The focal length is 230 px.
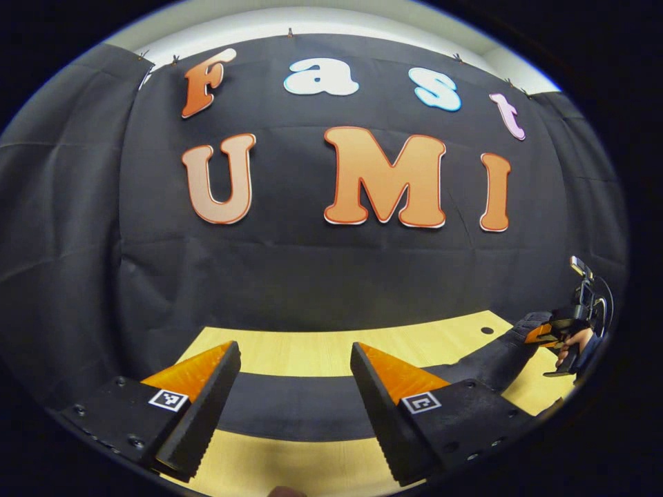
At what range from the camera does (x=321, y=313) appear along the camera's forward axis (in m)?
0.717

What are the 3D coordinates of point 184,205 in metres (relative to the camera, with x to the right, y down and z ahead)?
(-0.502, -0.177, 0.630)

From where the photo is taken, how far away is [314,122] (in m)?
0.565

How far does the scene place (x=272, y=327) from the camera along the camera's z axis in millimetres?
728

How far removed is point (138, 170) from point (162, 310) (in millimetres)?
655

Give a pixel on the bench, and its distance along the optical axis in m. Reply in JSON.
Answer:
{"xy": [313, 348], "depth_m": 0.621}

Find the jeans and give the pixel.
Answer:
[291,411]

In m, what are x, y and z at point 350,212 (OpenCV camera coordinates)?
(0.056, -0.116, 0.628)

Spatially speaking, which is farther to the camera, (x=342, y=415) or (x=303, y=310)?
(x=303, y=310)

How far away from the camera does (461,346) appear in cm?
60.7

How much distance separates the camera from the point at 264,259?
0.681m

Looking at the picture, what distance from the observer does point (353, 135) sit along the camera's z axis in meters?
0.567

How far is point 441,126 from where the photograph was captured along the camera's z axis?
0.494 meters

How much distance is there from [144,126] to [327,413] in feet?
4.030

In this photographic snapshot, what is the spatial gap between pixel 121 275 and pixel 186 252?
0.347 m

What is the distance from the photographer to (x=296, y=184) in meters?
0.623

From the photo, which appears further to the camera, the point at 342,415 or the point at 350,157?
the point at 350,157

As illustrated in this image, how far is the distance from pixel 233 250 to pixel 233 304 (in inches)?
8.92
